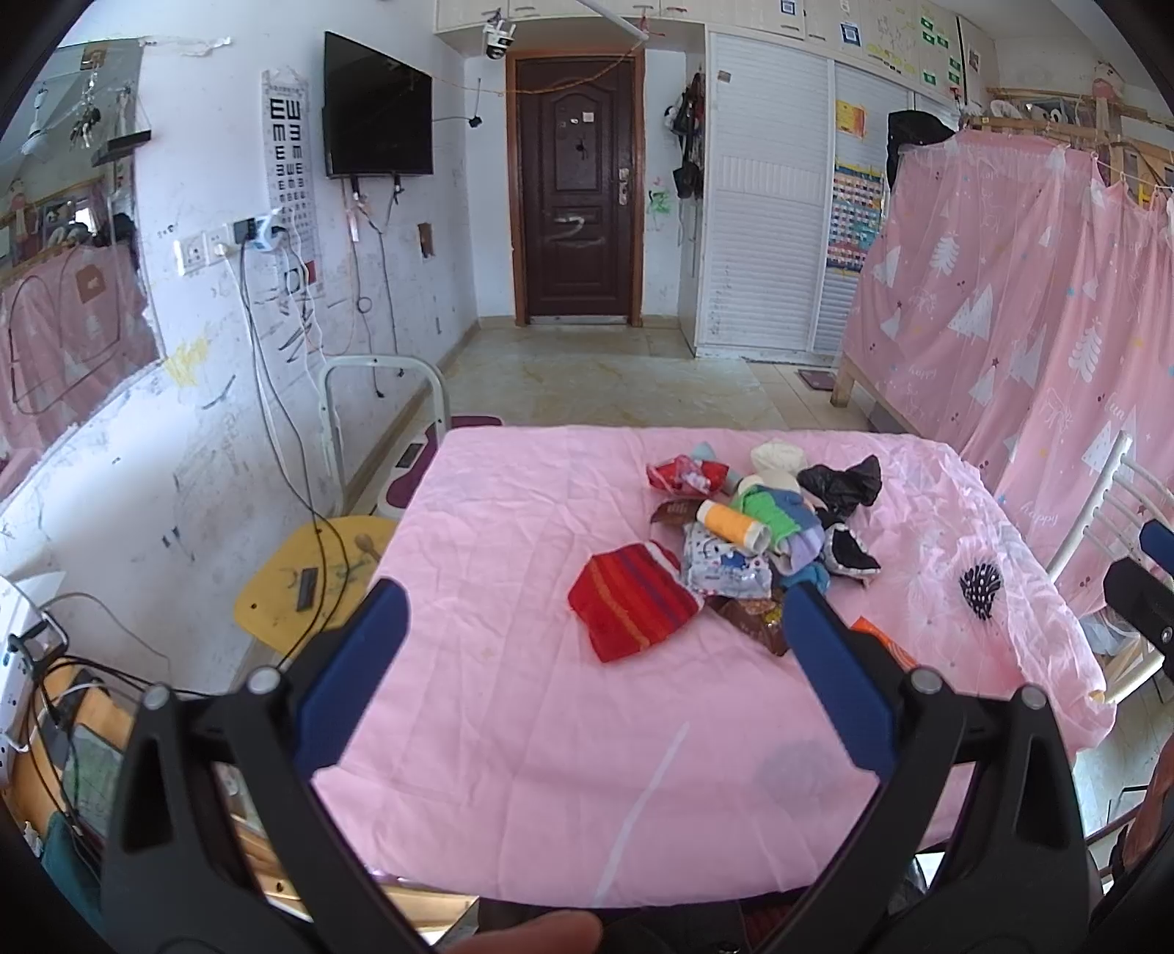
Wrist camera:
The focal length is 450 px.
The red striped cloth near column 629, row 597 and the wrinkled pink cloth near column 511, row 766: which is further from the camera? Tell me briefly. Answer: The red striped cloth is further away.
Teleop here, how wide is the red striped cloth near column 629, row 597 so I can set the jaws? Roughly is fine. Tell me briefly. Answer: Around 65 millimeters across.
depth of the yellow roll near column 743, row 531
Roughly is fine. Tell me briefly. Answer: Estimated at 248 millimeters.
